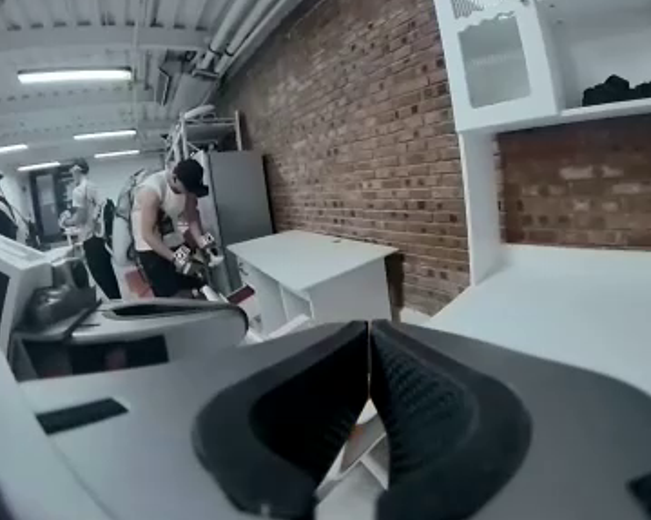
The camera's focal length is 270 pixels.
From the camera, how far is pixel (234, 100)? (Unit: metres) Answer in JSON.
=> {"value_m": 2.809}
What distance separates pixel (532, 327) from the camera? (Unit: metres) Answer in JSON.
=> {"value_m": 0.576}
distance camera pixel (158, 124)
(Unit: metres) Answer in JSON.
=> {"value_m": 4.086}
How much more remote from the camera is pixel (392, 44) than pixel (590, 0)? (Unit: metres) Answer in JSON.
=> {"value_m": 0.763}
Determine the distance from pixel (392, 44) to pixel (532, 327). (Unit: metres) Answer in JSON.
=> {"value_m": 1.351}
What's the depth to pixel (445, 301)? (Unit: metres) Answer in JSON.
=> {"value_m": 1.348}
How much distance lies between pixel (577, 294) and pixel (234, 100), point to point? (Unit: metres) Answer in JSON.
=> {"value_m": 3.451}
What's the depth of pixel (577, 294) in this frame? (Unit: metres) Answer in JSON.
=> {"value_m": 0.611}
